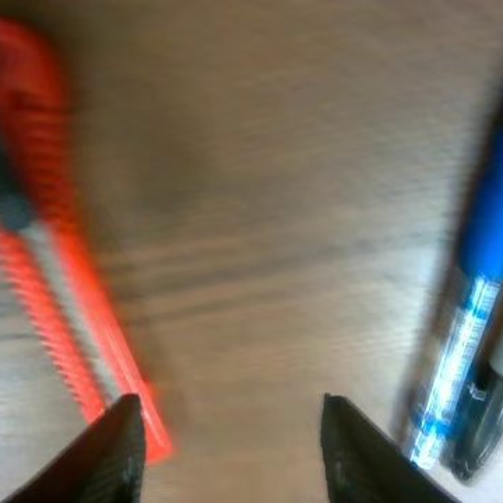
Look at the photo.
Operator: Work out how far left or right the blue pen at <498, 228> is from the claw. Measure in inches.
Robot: right by 2.9 in
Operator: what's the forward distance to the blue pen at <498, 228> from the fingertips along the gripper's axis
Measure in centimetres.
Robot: 4.5 cm
